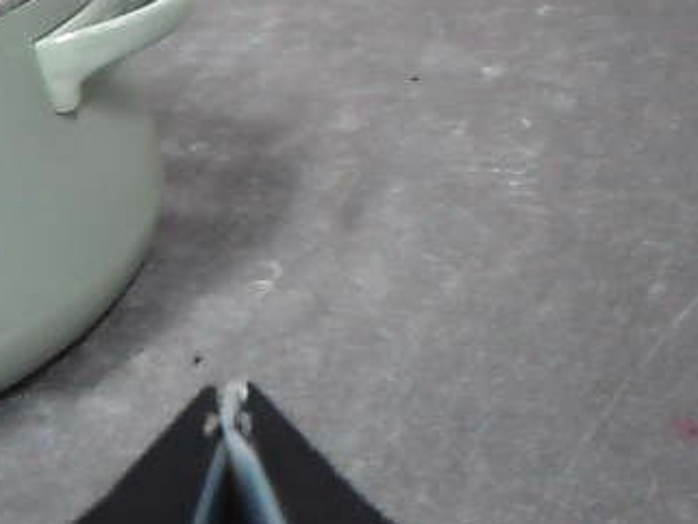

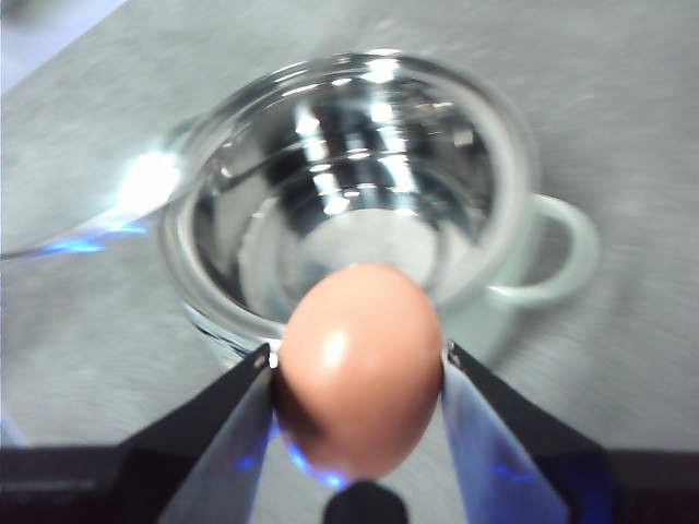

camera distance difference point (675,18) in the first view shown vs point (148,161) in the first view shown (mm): 193
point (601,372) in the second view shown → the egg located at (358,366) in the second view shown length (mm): 309
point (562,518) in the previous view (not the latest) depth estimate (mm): 280
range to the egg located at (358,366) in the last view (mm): 108
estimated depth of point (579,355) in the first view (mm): 335
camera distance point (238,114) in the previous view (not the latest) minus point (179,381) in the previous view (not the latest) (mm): 179
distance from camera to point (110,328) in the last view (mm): 448
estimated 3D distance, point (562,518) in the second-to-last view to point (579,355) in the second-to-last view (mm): 69
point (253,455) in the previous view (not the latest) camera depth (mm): 107
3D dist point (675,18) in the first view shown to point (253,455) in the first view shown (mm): 511
